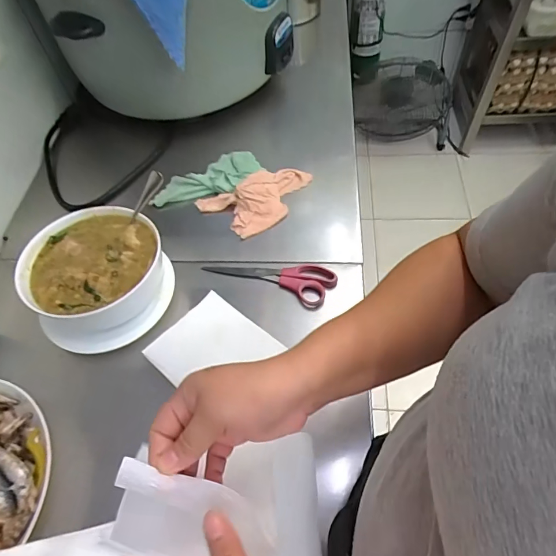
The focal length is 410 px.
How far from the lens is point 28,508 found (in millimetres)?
417

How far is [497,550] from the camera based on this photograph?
15.5cm

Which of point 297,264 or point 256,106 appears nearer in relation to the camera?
point 297,264

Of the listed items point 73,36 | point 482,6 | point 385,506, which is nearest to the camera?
point 385,506

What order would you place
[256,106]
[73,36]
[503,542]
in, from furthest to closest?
[256,106]
[73,36]
[503,542]

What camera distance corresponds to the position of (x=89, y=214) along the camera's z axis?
59.1 cm

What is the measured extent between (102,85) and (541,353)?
31.24 inches

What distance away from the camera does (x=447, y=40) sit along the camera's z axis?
1.784 meters

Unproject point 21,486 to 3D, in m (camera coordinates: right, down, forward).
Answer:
(-0.268, 0.218, 0.424)

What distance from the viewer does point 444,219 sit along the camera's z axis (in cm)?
164.6

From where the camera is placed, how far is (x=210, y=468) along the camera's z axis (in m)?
0.322

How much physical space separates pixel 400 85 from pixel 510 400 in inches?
71.21

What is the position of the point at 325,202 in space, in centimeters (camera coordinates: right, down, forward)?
(8.0, -12.8, 68.9)

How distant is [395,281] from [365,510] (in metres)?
0.183

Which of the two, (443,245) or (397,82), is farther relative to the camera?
(397,82)

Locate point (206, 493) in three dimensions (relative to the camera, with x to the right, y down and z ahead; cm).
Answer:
(-5.0, 15.1, 28.4)

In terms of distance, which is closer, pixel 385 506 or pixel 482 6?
pixel 385 506

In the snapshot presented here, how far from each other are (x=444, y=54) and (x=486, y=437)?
2.036 metres

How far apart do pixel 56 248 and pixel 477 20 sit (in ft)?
6.232

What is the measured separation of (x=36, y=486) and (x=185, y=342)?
220 mm

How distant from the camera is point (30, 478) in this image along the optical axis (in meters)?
0.432

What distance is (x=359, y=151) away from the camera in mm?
1965

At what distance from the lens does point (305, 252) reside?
0.616 metres
